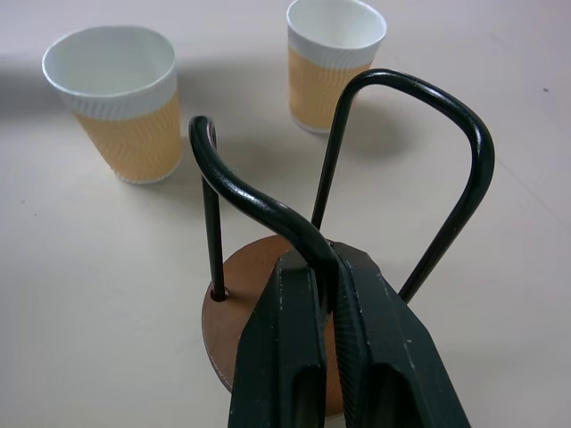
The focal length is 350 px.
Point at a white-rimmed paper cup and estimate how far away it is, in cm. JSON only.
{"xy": [111, 75], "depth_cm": 23.9}
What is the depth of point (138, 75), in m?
0.245
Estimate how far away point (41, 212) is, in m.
0.245
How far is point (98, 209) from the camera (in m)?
0.250
